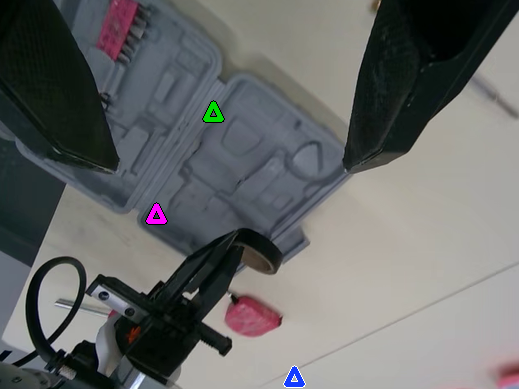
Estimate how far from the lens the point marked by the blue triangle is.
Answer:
19.5 inches
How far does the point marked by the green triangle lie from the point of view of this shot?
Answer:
9.9 inches
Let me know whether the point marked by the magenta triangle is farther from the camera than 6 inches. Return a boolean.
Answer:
True
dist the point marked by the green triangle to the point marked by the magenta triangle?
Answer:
5.4 inches
